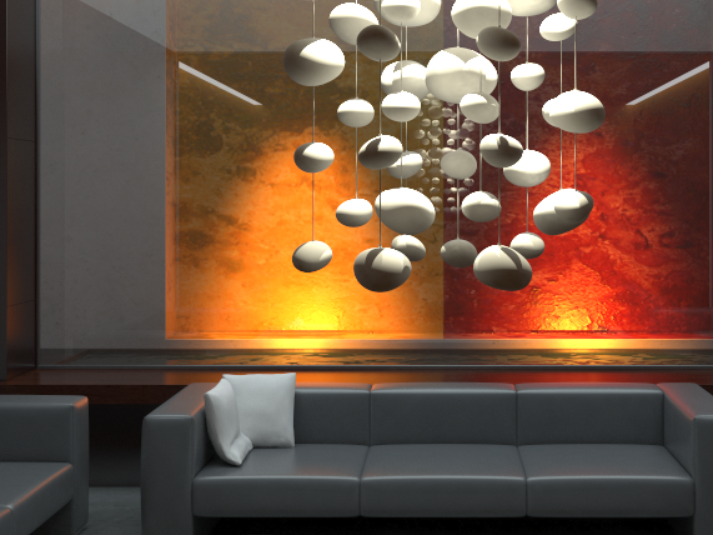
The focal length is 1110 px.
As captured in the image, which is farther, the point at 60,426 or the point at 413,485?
the point at 60,426

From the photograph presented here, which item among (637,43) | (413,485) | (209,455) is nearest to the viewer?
(413,485)

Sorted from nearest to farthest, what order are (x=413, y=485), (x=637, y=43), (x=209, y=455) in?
(x=413, y=485), (x=209, y=455), (x=637, y=43)

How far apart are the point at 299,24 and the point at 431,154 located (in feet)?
3.72

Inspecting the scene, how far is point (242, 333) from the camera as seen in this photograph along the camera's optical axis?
22.6 feet

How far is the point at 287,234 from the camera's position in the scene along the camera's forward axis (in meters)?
6.82

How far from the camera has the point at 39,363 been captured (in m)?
6.99

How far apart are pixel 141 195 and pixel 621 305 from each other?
3.01m

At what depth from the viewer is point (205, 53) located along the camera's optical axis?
6794mm

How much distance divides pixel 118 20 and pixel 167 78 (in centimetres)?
47

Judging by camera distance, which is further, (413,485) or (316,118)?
(316,118)

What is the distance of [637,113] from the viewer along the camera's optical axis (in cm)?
661

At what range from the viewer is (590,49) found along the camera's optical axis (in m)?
6.61

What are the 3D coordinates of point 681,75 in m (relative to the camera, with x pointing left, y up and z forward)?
(-1.98, 1.17, 6.58)

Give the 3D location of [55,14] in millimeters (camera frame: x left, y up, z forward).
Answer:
(1837, 1550, 6853)

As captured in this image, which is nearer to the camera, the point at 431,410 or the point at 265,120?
the point at 431,410

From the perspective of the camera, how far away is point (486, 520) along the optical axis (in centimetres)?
570

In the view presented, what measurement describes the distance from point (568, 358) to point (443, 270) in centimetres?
93

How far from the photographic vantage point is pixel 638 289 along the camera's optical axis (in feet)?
21.9

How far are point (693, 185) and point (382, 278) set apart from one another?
5098mm

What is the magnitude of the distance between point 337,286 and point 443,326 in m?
0.69

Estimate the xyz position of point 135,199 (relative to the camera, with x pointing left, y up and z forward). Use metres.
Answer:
(1.35, 0.42, 6.88)

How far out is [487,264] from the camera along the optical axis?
1.97 m
